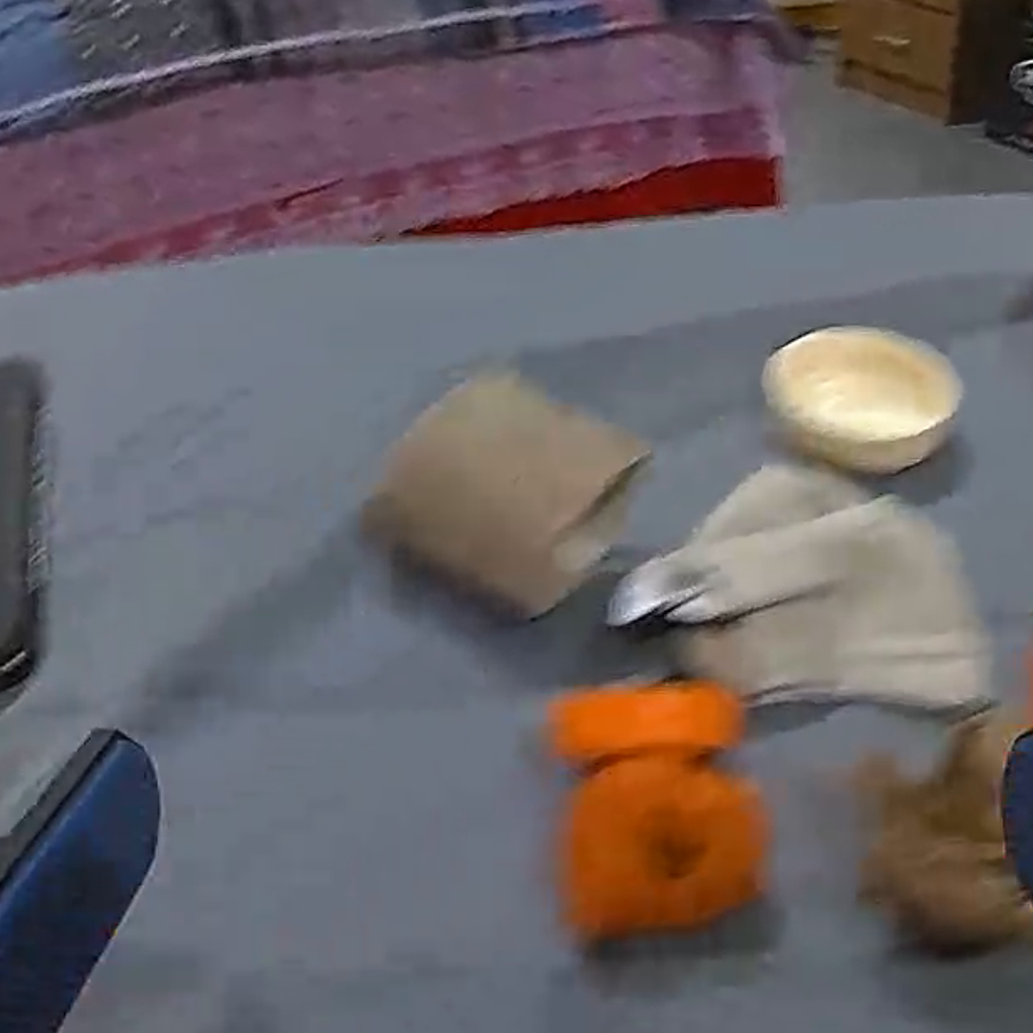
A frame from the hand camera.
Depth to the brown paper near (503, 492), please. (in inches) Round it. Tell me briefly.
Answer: The estimated depth of the brown paper near (503, 492) from the camera is 10 in.
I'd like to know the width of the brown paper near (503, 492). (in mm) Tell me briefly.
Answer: The brown paper near (503, 492) has a width of 65 mm.
